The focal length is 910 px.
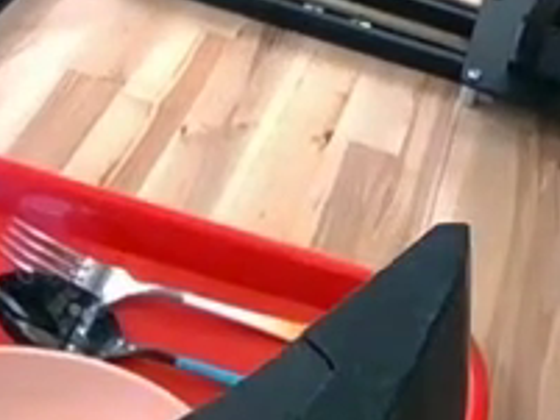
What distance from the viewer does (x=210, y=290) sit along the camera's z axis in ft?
1.702

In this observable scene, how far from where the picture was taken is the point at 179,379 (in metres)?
0.483

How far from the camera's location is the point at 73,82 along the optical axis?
0.616 metres

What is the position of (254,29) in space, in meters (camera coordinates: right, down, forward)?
(-0.017, -0.131, 0.669)

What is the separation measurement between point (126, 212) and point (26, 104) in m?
0.122

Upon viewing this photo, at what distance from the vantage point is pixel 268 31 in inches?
26.32

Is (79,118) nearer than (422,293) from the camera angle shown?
No

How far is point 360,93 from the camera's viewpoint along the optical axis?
637 mm

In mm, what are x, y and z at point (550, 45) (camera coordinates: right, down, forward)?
(188, -115, 610)

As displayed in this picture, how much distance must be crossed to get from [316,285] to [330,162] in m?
0.108

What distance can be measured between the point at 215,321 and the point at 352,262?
0.087 metres

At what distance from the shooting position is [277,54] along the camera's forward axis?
65.4 centimetres

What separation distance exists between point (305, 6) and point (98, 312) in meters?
0.286

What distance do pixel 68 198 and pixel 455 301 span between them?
45.9 centimetres

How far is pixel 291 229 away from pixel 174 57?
0.536 feet

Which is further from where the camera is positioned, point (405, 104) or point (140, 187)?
point (405, 104)

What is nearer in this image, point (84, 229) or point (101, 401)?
point (101, 401)

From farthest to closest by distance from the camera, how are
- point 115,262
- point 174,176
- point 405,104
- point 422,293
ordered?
point 405,104 > point 174,176 > point 115,262 > point 422,293

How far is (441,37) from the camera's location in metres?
0.666

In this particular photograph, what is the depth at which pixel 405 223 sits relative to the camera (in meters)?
0.565

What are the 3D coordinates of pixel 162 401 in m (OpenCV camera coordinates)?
(-0.048, 0.084, 0.435)

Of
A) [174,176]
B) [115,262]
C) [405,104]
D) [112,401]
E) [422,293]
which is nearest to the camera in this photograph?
[422,293]

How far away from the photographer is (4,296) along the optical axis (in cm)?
47.4
